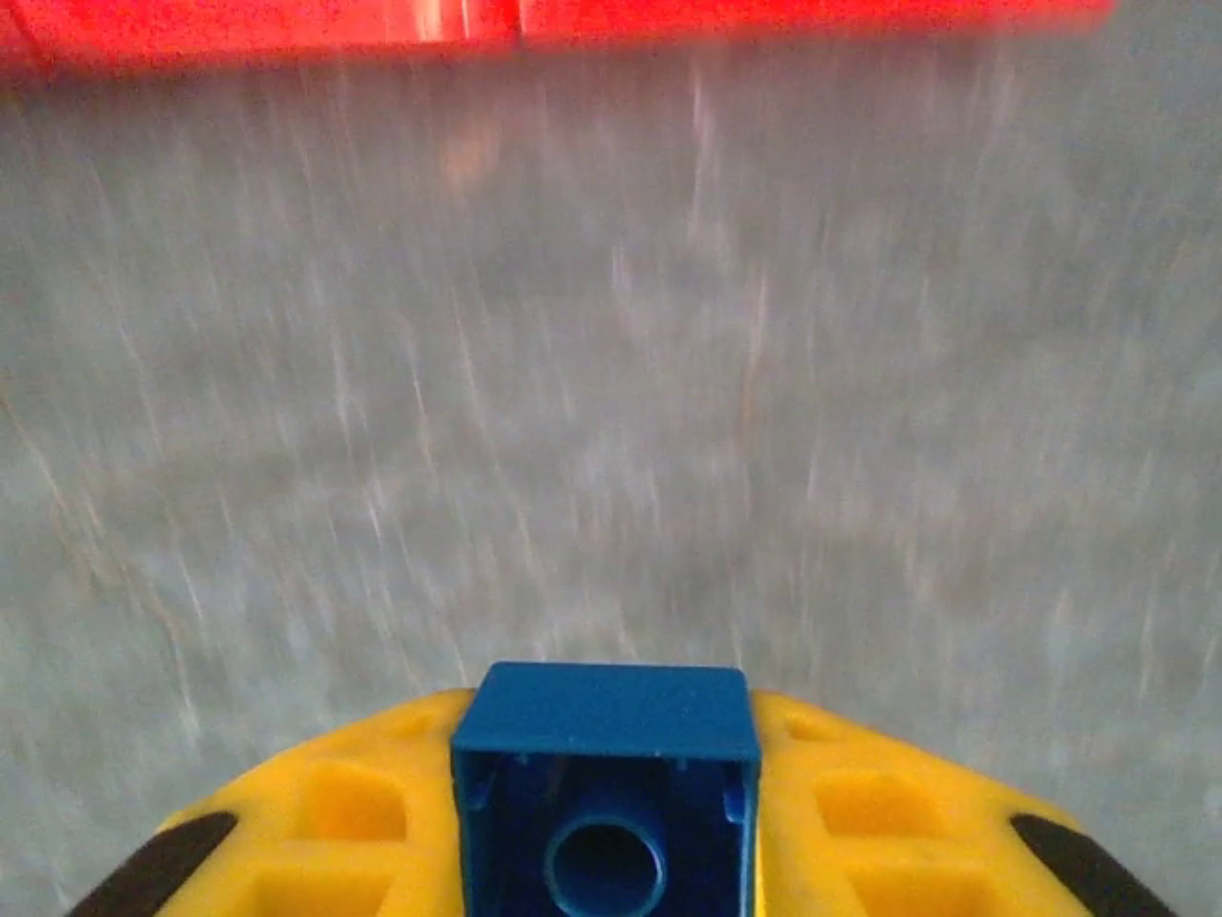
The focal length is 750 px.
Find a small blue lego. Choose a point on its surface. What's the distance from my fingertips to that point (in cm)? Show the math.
Where the fingertips would meet: at (621, 733), depth: about 9.3 cm
Small blue lego: at (610, 784), depth: about 7.1 cm
Ahead = object depth - fingertip depth = 7.1 - 9.3 = -2.2 cm
Right of the fingertips: about -0.1 cm
Down from the fingertips: about -0.3 cm
Distance = sqrt(ahead^2 + right^2 + down^2) = sqrt((-2.2)^2 + (-0.1)^2 + (-0.3)^2) = 2.2 cm
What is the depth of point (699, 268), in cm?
18.1
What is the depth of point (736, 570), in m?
0.17
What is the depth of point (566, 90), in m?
0.19
